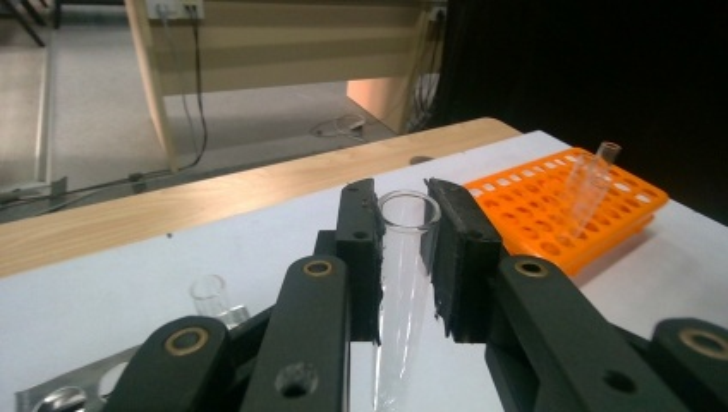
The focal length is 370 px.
what depth is the point at (370, 112) at
Round it.
7 ft

Need depth of the point at (242, 88) from the camera. Round it.
5 ft

Depth reading at the point at (28, 193)? Round it.
4 ft

How far into the scene is the point at (55, 72), counting from the camera? Round it.
7 ft

Would you say the point at (643, 299) or the point at (138, 165) is farther from the camera?
the point at (138, 165)

how far the point at (28, 193) from the point at (242, 88)
Round it.
3 ft

Distance between the point at (643, 299) and the point at (55, 72) please
Round it.
10 ft

What is the Euclidean distance between the point at (138, 165) and the point at (512, 196)? Round it.
5 ft

